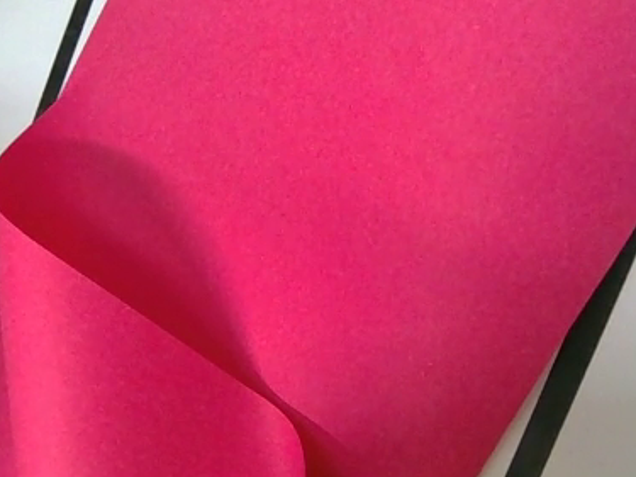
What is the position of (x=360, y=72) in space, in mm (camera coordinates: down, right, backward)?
(-24, 6, -101)

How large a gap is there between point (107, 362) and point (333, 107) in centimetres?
5.1

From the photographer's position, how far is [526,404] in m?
0.09

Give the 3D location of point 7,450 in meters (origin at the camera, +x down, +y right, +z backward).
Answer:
(0.038, -0.056, -0.115)

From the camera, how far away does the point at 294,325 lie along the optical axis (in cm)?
9.8

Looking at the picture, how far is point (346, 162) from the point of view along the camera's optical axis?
0.325 ft

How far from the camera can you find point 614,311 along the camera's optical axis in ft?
0.28

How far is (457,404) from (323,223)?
0.104 feet

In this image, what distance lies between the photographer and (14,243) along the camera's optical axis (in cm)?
10.3

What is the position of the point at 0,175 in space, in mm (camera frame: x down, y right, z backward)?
(-11, -57, -118)

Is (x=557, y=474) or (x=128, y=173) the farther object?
(x=128, y=173)

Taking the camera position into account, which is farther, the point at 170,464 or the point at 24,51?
the point at 24,51

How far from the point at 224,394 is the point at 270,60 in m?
0.05

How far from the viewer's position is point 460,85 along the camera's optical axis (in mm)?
95

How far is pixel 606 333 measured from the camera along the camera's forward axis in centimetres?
8.4

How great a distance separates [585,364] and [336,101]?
0.05 metres

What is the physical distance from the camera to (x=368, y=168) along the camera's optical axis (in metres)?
0.10

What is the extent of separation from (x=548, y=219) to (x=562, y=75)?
0.75 inches

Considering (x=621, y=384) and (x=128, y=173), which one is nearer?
(x=621, y=384)

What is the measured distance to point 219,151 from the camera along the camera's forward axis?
0.11 meters

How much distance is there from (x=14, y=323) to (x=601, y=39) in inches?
3.67
